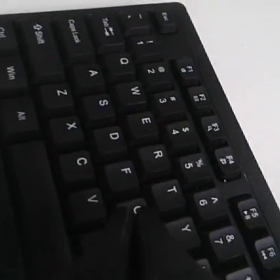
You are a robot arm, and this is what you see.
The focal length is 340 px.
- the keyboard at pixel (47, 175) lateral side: left
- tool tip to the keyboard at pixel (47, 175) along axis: 3.9 centimeters
